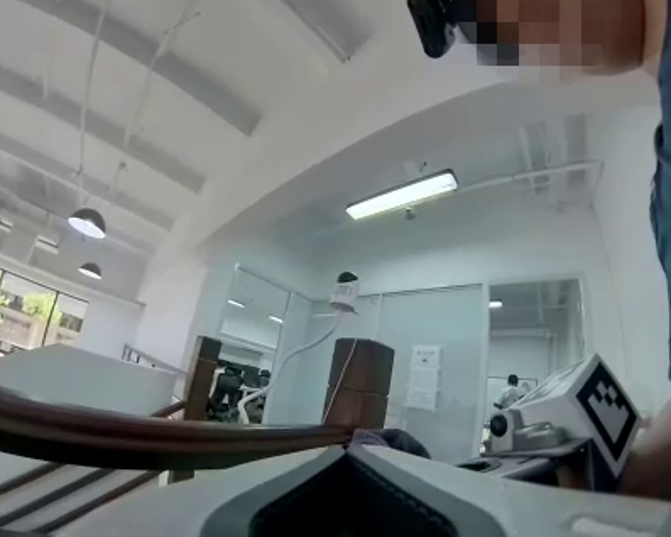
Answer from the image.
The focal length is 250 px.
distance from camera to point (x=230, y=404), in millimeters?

3910 millimeters.

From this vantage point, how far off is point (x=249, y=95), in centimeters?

264.6 centimeters.

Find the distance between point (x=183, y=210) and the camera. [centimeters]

426.0 centimeters.

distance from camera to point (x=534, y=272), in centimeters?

205.3 centimeters.

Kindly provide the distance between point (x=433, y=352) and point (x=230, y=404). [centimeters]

359.9 centimeters.

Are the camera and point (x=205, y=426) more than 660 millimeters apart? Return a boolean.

False

